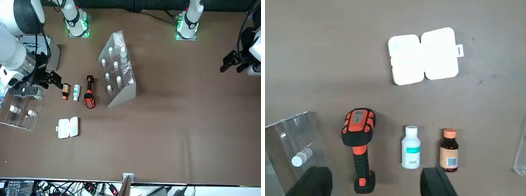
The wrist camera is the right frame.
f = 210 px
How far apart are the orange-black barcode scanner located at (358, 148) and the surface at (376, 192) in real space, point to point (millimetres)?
~183 mm
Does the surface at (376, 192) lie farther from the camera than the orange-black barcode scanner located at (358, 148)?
Yes
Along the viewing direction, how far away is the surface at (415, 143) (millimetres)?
~501 mm
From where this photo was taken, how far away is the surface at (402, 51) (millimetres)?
~485 mm
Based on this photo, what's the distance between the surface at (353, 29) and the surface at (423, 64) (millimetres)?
~188 mm
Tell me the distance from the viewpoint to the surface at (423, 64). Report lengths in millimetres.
~497 mm
